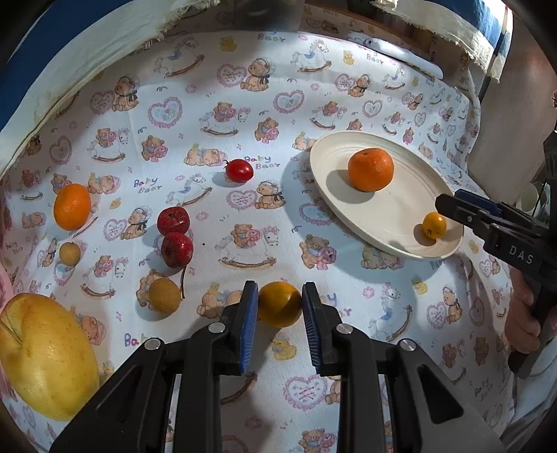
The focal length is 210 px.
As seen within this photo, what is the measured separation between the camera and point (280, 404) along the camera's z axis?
10.1cm

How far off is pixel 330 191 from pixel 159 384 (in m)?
0.203

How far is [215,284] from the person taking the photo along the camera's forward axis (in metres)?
0.146

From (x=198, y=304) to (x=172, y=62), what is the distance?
20.7cm

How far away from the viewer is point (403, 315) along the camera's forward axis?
0.460 feet

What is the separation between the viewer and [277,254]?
0.542 ft

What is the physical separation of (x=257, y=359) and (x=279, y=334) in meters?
0.022

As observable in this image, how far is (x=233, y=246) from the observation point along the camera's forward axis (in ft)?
0.544

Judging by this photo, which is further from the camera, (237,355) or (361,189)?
(361,189)

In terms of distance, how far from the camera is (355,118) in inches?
10.03

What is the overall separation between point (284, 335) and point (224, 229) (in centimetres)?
9.6

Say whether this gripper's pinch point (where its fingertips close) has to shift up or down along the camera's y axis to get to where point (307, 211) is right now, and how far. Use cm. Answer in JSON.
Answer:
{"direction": "up", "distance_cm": 5.4}

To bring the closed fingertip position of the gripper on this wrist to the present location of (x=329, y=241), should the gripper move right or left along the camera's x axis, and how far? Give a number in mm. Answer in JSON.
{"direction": "right", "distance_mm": 44}

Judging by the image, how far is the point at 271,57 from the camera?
0.156 meters

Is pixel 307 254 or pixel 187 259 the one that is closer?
pixel 187 259

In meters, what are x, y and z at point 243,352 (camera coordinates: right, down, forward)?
(-0.012, 0.044, 0.069)

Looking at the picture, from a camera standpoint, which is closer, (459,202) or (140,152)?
(459,202)

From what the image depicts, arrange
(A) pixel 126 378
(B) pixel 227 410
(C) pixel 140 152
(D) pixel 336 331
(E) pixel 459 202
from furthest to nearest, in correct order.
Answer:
(C) pixel 140 152 > (E) pixel 459 202 > (B) pixel 227 410 > (D) pixel 336 331 > (A) pixel 126 378

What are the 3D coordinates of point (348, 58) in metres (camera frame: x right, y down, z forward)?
(0.081, -0.197, 0.171)

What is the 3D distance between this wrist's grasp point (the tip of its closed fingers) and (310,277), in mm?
36

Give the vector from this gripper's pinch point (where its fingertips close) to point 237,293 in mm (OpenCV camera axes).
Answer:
(-27, 8, 13)

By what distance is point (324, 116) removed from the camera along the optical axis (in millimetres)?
239

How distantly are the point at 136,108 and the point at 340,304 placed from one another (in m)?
0.251

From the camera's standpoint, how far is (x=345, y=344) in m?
0.069

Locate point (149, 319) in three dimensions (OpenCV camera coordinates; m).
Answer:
(-0.091, 0.062, 0.123)

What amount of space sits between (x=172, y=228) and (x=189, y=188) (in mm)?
65

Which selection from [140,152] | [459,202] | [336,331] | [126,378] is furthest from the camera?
[140,152]
